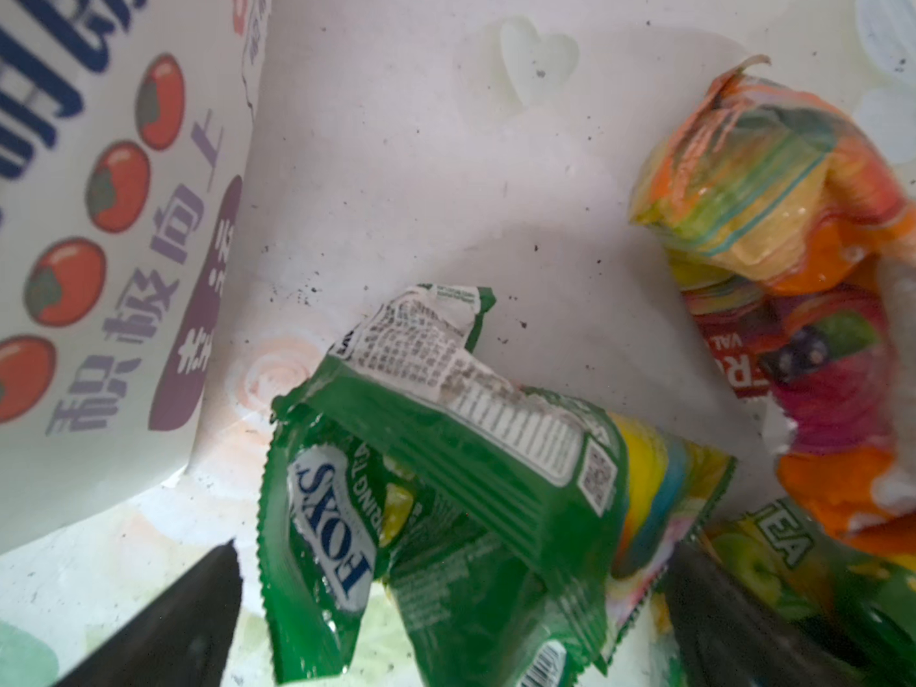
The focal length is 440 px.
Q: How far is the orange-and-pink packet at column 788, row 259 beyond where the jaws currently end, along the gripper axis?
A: 3.8 cm
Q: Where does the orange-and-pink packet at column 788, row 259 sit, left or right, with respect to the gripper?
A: right
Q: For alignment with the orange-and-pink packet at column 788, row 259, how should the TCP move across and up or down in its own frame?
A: right: 8.2 cm / up: 5.3 cm
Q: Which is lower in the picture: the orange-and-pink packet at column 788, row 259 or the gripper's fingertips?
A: the gripper's fingertips
